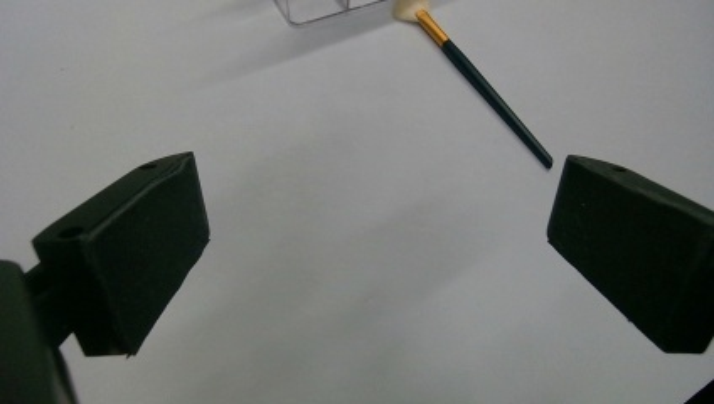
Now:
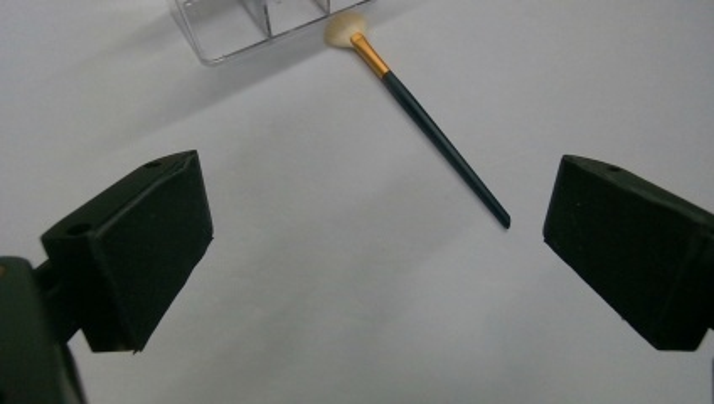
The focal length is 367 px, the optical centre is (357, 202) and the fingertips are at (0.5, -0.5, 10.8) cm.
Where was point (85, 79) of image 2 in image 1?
[193, 32]
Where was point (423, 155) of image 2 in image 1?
[477, 113]
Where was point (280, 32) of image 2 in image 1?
[356, 6]
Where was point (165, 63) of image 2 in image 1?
[259, 23]
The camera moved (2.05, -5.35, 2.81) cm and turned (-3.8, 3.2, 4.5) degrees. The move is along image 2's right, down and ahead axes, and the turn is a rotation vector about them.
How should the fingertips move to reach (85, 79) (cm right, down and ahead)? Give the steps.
In image 1: (193, 32)
Lens distortion: small
Without the rotation = (193, 32) rotated by (3.8, -3.2, -4.5) degrees = (147, 11)
Parallax in y = 11 − 79 = -68 px
Pixels from centre = 11 − 202 = -191 px
Depth = (focal length × move down − pixels from centre × move ahead) / parallax = (367 × (-5.35) − (-191) × 2.81) / (-68) = (-1963.45 − (-536.71)) / (-68) = -1426.74 / (-68) = 21.0 cm
Right of the camera ≈ -15.8 cm
Down from the camera ≈ -7.1 cm
Offset = (right, down, depth) − fingertips = (-15.8, -7.1, 21.0) − (0.5, -0.5, 10.8) = (-16.3, -6.6, 10.2) cm
Would closing now pinch that exact spot? no
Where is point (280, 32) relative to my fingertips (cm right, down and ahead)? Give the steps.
In image 1: (356, 6)
Lens distortion: small
Without the rotation = (356, 6) rotated by (3.8, -3.2, -4.5) degrees = (318, -26)
Parallax in y = -26 − 32 = -58 px
Pixels from centre = -26 − 202 = -228 px
Depth = (focal length × move down − pixels from centre × move ahead) / parallax = (367 × (-5.35) − (-228) × 2.81) / (-58) = (-1963.45 − (-640.68)) / (-58) = -1322.77 / (-58) = 22.8 cm
Right of the camera = (x − centre x) × depth / focal length = (280 − 357) × 22.8 / 367 = -4.8 cm
Down from the camera = (y − centre y) × depth / focal length = (32 − 202) × 22.8 / 367 = -10.6 cm
Offset = (right, down, depth) − fingertips = (-4.8, -10.6, 22.8) − (0.5, -0.5, 10.8) = (-5.3, -10.1, 12.0) cm
Would closing now pinch that exact spot? no
